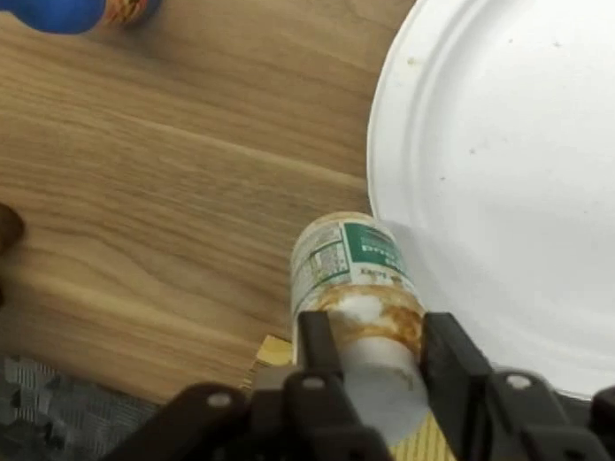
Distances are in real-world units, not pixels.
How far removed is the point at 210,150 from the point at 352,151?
69mm

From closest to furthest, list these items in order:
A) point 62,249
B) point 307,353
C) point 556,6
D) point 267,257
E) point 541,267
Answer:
point 307,353 → point 556,6 → point 541,267 → point 267,257 → point 62,249

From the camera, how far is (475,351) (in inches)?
5.71

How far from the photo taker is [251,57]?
29.3cm

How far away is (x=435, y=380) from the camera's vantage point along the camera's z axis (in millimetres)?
157

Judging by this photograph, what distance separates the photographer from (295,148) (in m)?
0.304

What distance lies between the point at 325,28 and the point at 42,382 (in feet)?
1.522

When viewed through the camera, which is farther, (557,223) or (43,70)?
(43,70)

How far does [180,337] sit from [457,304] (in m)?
0.153

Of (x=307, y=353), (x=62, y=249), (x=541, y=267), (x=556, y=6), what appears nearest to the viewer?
(x=307, y=353)

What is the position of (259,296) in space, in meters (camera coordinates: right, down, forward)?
(-0.025, 0.035, 0.338)

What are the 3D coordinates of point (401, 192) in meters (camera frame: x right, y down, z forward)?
(0.041, -0.017, 0.292)

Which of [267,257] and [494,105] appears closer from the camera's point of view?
[494,105]

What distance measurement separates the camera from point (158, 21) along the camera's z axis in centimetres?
29.7

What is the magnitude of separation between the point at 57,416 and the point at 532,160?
49.2cm

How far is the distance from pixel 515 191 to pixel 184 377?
8.15 inches

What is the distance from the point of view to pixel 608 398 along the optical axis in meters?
0.123

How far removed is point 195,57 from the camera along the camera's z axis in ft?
0.981

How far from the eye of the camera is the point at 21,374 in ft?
2.028

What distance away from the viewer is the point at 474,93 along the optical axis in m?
0.275

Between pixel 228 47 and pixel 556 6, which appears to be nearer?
pixel 556 6

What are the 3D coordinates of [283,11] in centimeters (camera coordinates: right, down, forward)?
(-1.1, -9.3, 28.4)

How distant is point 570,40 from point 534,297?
11.2cm
